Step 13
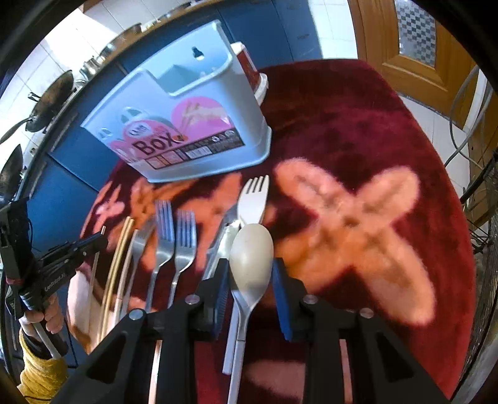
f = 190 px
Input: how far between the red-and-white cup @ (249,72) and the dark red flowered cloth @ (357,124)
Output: approximately 17 centimetres
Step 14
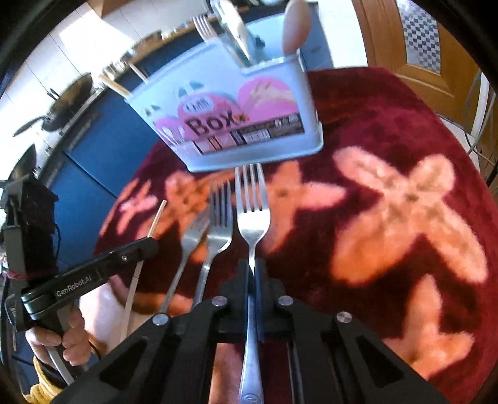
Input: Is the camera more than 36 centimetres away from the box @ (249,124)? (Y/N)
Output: N
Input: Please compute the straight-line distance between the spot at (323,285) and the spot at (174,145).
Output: approximately 22 centimetres
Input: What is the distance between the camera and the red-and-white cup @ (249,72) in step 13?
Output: approximately 21 centimetres
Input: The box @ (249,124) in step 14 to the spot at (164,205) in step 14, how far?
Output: approximately 15 centimetres
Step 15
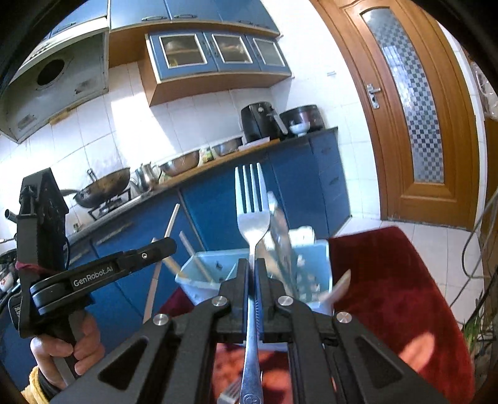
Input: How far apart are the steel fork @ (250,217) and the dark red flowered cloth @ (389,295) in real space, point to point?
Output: approximately 27 centimetres
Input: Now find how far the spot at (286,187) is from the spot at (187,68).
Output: approximately 88 centimetres
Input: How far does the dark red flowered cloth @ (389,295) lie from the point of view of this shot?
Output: approximately 23 centimetres
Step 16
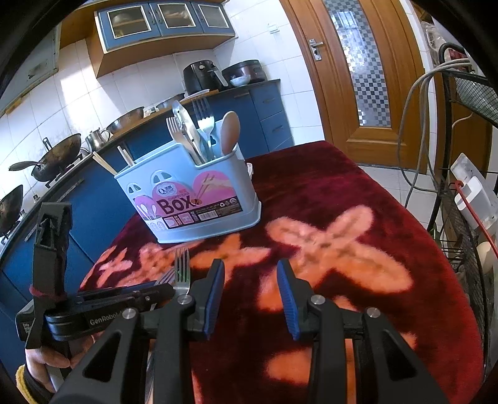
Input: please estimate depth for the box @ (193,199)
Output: approximately 24 centimetres
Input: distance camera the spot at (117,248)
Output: approximately 34 centimetres
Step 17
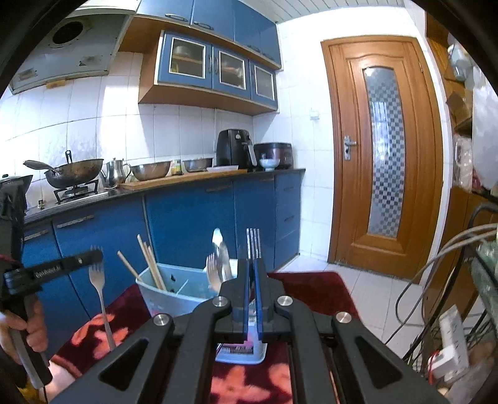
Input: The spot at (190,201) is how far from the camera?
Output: approximately 81 centimetres
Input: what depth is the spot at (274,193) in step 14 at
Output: approximately 17 centimetres
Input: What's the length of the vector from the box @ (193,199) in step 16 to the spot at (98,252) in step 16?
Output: approximately 63 centimetres
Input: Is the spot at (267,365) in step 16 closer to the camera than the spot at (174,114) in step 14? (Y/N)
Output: Y
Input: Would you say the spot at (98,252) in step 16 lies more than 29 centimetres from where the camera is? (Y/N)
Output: Y
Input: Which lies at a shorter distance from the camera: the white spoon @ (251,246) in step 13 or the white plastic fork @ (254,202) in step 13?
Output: the white spoon
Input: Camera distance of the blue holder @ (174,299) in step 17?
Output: approximately 21 centimetres
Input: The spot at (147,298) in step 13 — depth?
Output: approximately 16 centimetres
